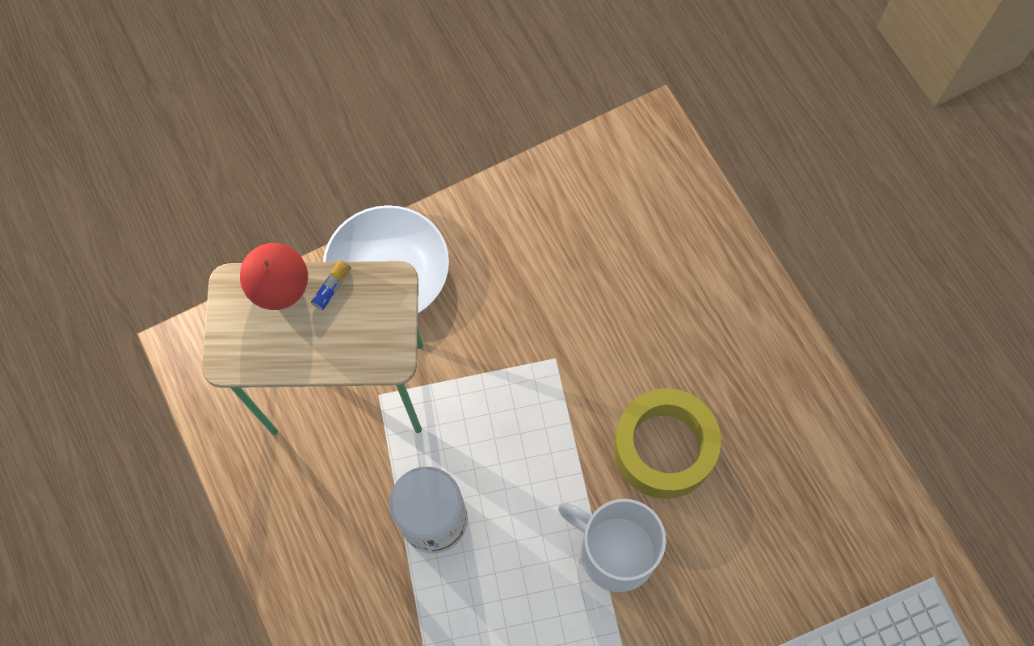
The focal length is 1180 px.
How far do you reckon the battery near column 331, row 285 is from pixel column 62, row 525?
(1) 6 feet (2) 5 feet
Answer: 2
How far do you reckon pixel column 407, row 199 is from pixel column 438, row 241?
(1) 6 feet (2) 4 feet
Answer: 2
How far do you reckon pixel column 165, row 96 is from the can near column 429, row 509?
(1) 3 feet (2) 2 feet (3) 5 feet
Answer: 3
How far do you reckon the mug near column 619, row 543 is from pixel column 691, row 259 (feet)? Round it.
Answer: 1 foot
